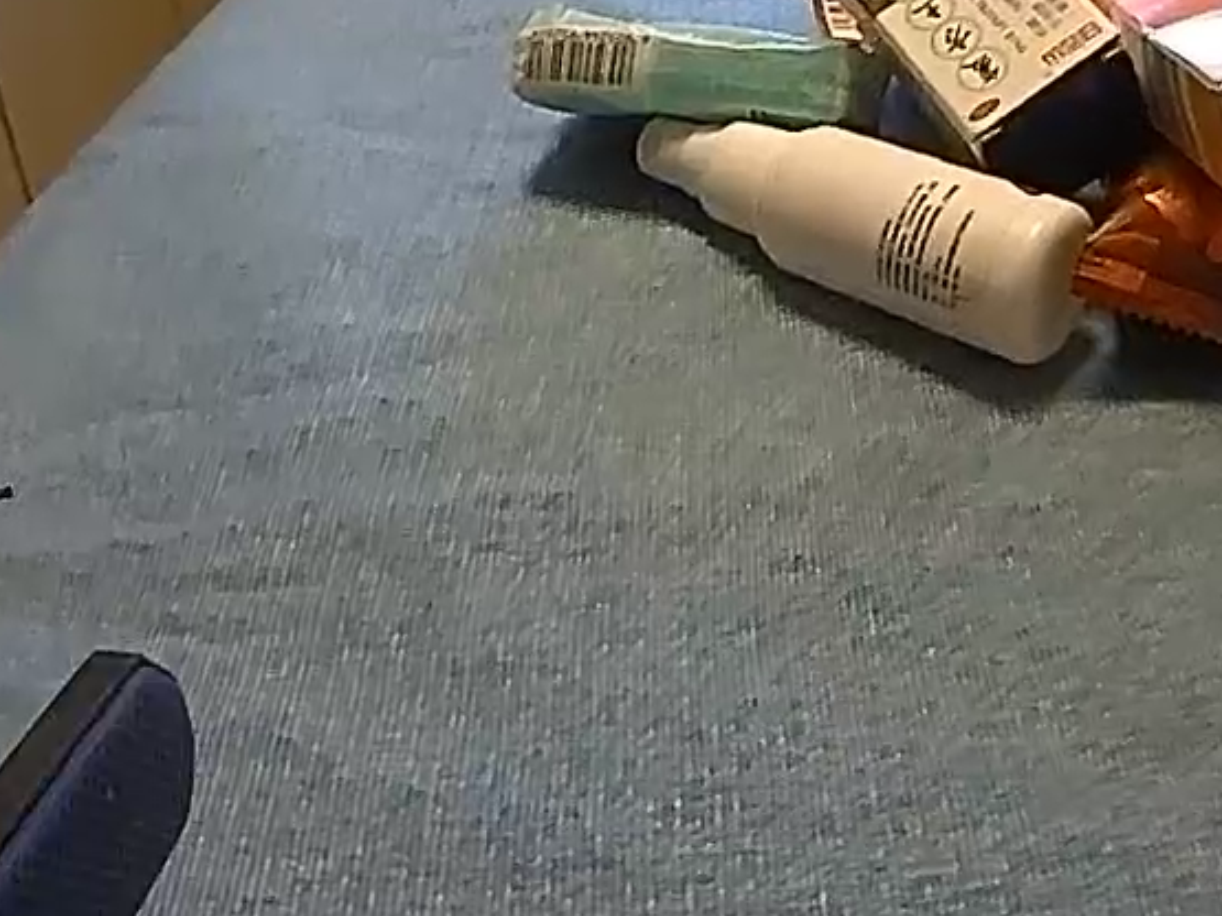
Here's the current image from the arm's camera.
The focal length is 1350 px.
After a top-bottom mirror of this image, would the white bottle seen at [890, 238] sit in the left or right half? right
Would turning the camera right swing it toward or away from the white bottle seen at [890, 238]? toward
